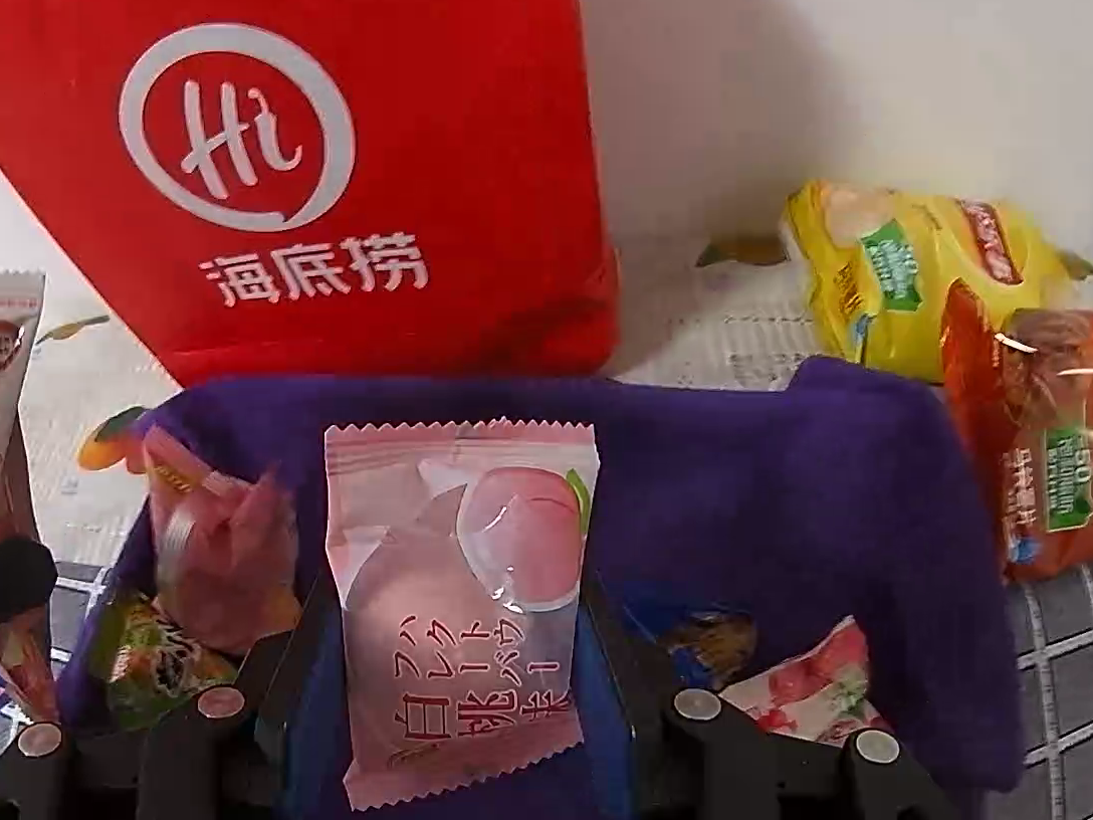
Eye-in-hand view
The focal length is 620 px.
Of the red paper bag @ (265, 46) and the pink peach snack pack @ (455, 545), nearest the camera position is the pink peach snack pack.
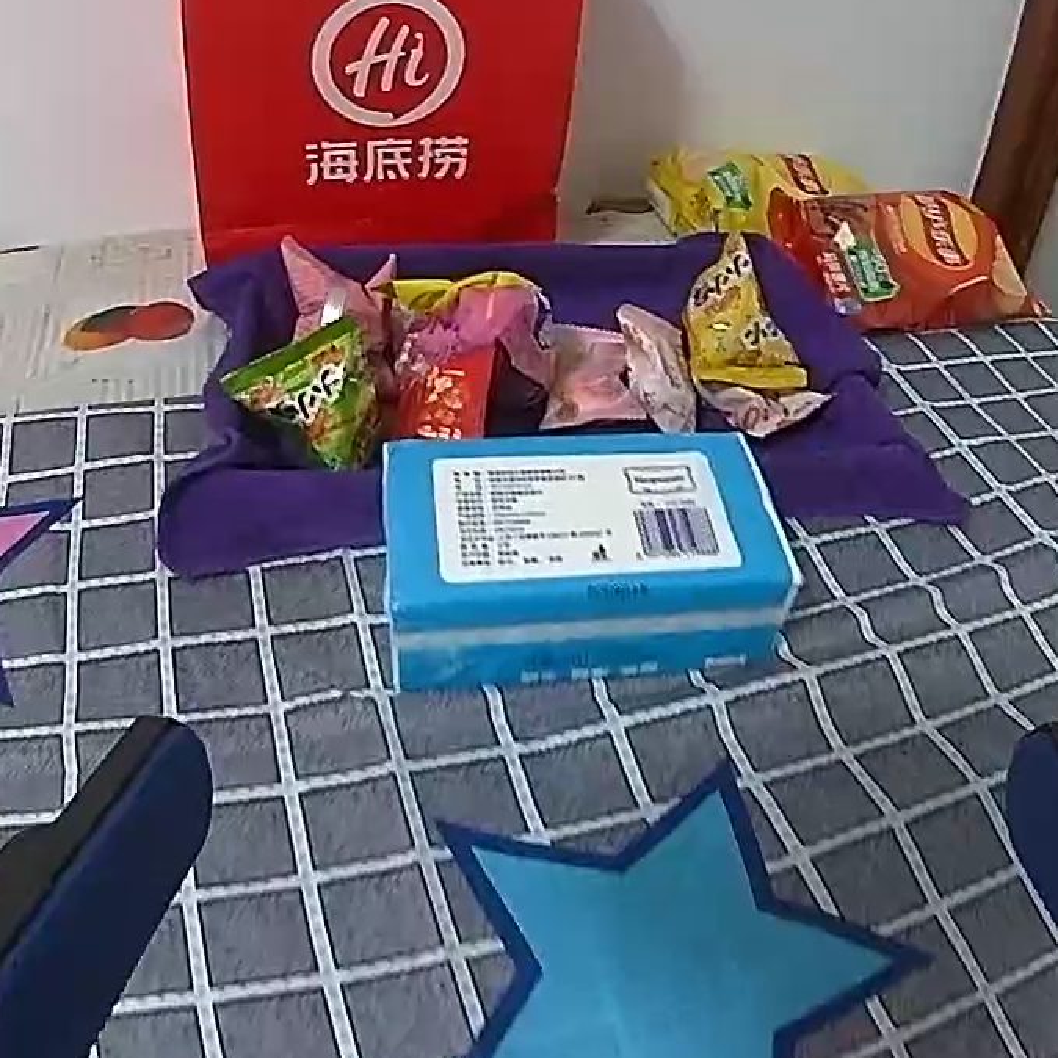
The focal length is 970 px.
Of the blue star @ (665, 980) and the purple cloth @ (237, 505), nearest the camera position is the blue star.
